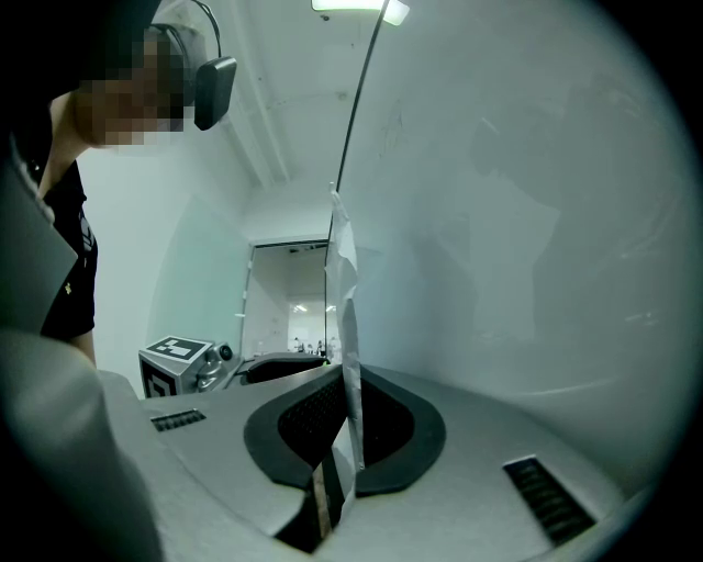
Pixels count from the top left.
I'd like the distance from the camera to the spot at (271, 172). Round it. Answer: 1.9 m
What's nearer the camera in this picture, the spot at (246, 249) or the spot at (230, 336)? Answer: the spot at (230, 336)
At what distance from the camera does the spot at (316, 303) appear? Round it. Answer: 3.0 m
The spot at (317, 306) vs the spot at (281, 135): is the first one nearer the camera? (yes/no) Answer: no
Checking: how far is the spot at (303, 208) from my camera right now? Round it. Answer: 1.9 m
